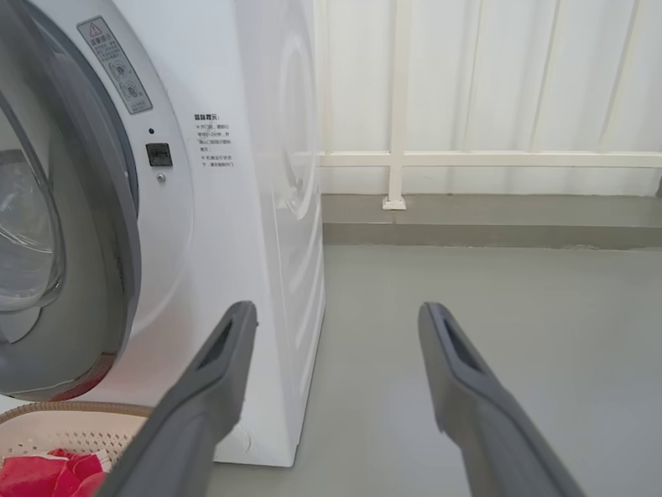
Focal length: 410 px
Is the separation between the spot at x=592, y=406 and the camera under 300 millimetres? no
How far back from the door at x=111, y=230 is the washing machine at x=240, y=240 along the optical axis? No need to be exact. about 104 millimetres
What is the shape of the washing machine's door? Round
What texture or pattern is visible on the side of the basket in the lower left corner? The side of the basket is perforated with many small holes.
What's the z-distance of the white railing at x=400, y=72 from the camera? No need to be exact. about 1205 millimetres
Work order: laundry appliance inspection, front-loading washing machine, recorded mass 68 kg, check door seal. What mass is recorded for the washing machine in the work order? 68 kg
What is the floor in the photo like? The floor is a smooth, plain grey surface.
